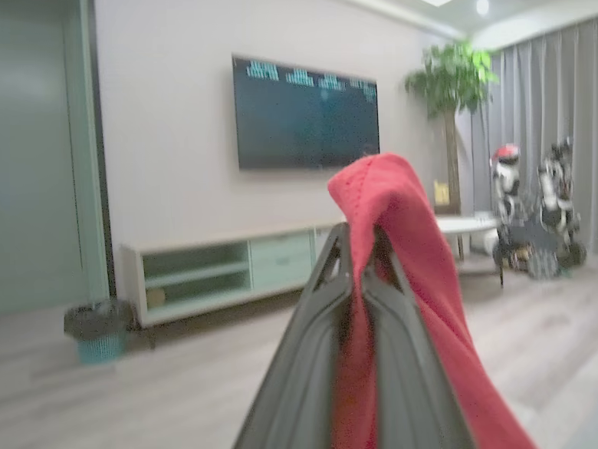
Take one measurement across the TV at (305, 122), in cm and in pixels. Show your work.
Actual span ≈ 70.9 cm
Edge pixels: (305, 69), (306, 168)
Span in the image = √((306 − 305)² + (168 − 69)²) = 99 px
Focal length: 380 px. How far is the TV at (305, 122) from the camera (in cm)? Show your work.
Distance from the camera = focal length × actual span ÷ span in the image = 380 × 70.9 ÷ 99 = 272.1 cm
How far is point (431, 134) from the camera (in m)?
3.662
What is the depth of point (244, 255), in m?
2.171
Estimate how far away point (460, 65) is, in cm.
324.8
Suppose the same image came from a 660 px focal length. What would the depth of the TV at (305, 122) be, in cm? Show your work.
Distance from the camera = focal length × actual span ÷ span in the image = 660 × 70.9 ÷ 99 = 472.7 cm
